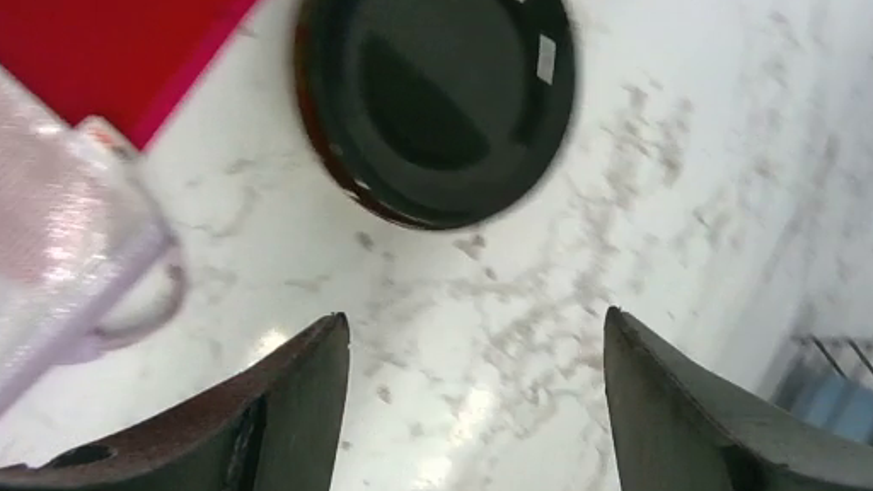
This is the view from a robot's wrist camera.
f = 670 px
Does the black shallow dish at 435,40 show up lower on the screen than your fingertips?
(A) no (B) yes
A

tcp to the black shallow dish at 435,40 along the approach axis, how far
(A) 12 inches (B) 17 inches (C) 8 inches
C

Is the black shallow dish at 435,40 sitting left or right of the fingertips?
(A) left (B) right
A

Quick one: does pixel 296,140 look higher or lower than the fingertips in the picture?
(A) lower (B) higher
B

